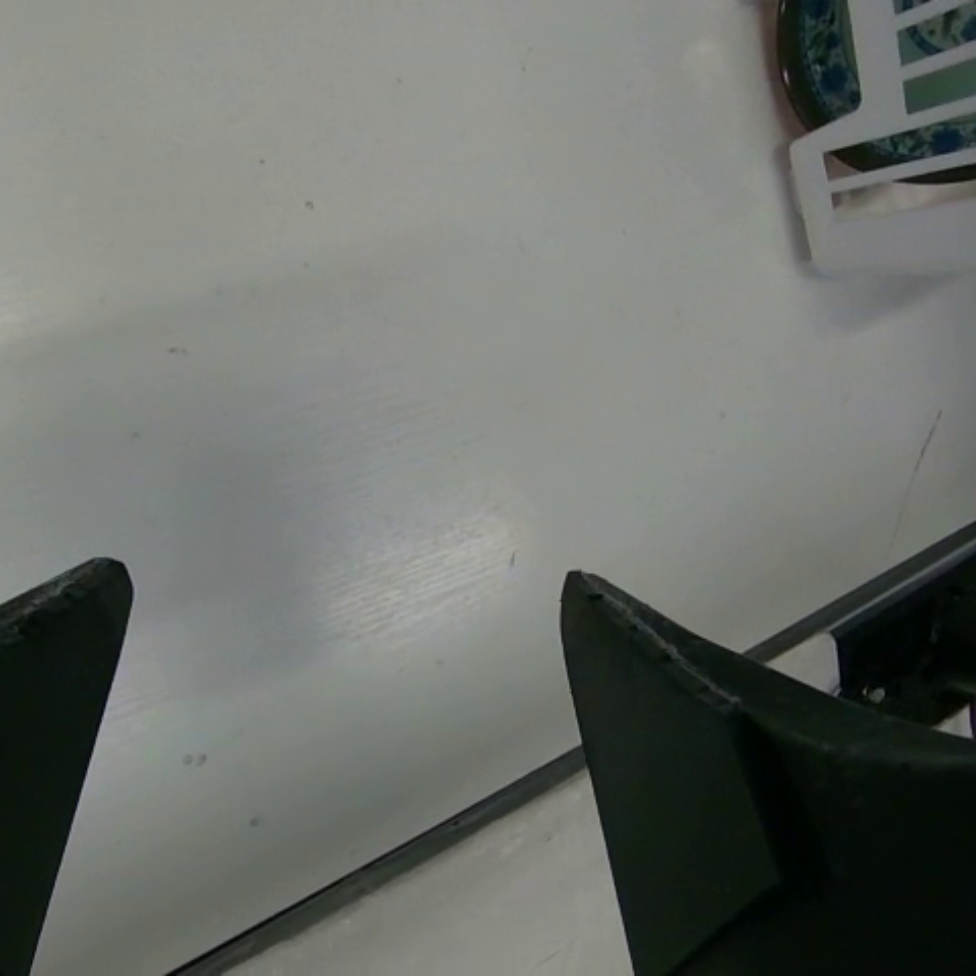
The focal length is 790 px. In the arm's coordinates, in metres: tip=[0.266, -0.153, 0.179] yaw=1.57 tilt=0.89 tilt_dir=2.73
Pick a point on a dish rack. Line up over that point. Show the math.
Dish rack: pixel (871, 222)
Where the gripper would land: (172, 499)
Error right in the picture ~ 0.324 m
Error up in the picture ~ 0.125 m
Picture right, in the arm's axes = (cos(yaw), sin(yaw)) = (cos(1.57), sin(1.57)) = (0.001, 1.000)
Picture up, in the arm's axes = (-sin(yaw), cos(yaw)) = (-1.000, 0.001)
Move = error right * picture right + error up * picture up = 0.324 * (0.001, 1.000) + 0.125 * (-1.000, 0.001) = (-0.125, 0.324) m
Goal = tip + move = (0.266, -0.153) + (-0.125, 0.324) = (0.141, 0.171) m
Distance to move = sqrt((-0.125)**2 + 0.324**2) = 0.347 m
Already lined up (within 0.02 m)? 0.347 >= 0.02, so no
